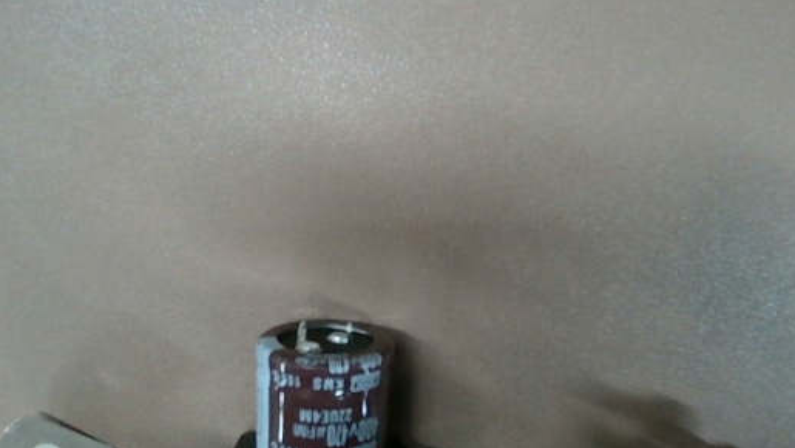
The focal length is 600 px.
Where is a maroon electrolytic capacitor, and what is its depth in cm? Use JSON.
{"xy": [323, 442], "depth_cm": 12.4}
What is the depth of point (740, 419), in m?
0.141
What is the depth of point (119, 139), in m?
0.144
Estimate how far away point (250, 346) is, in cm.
15.1
